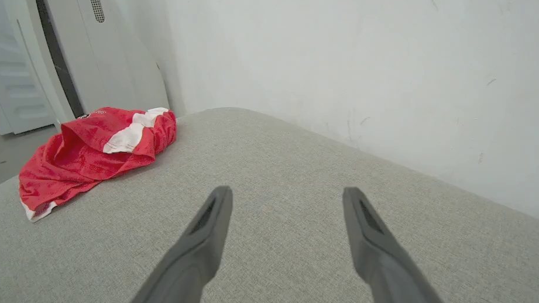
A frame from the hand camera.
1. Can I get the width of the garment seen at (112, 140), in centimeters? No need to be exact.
9 cm wide.
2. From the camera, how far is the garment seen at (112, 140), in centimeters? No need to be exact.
Around 40 cm.
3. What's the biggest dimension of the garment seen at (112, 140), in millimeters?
Estimated 245 mm.
